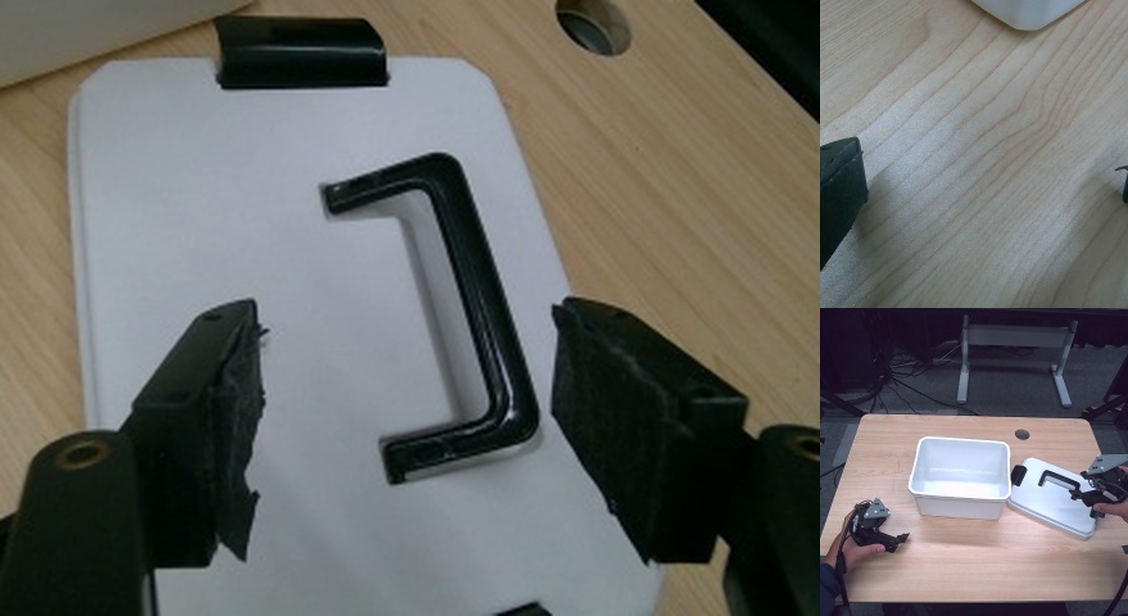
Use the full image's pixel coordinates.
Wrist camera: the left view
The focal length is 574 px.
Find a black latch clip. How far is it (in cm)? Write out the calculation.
Position in the image: (298, 51)
Edge pixels: (222, 53), (384, 53)
Size in the image = 384 − 222 = 162 px
True size ≈ 6.5 cm
Depth = focal length × true size ÷ size in the image = 574 × 6.5 ÷ 162 = 23.0 cm
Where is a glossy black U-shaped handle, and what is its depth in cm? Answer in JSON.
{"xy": [487, 311], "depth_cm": 18.5}
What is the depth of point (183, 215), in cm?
19.7
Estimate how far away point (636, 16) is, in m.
0.340
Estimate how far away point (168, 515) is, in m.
0.071
